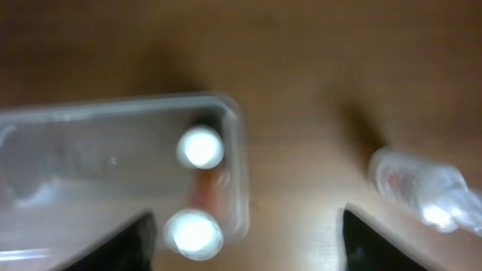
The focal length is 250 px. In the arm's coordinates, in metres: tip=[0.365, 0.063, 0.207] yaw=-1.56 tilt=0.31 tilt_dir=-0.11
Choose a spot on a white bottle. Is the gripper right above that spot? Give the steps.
White bottle: pixel (420, 181)
Spot straight below the gripper: (233, 142)
Error right in the picture ≈ 0.190 m
Error up in the picture ≈ -0.029 m
Picture right, in the arm's axes = (cos(yaw), sin(yaw)) = (cos(-1.56), sin(-1.56)) = (0.011, -1.000)
Picture up, in the arm's axes = (-sin(yaw), cos(yaw)) = (1.000, 0.011)
Move = error right × picture right + error up × picture up = 0.190 × (0.011, -1.000) + (-0.029) × (1.000, 0.011) = (-0.027, -0.190) m
Target = tip + move = (0.365, 0.063) + (-0.027, -0.190) = (0.338, -0.127) m
Length of the move = √((-0.027)² + (-0.190)²) = 0.192 m
Lined up (within 0.02 m)? 0.192 ≥ 0.02, so no
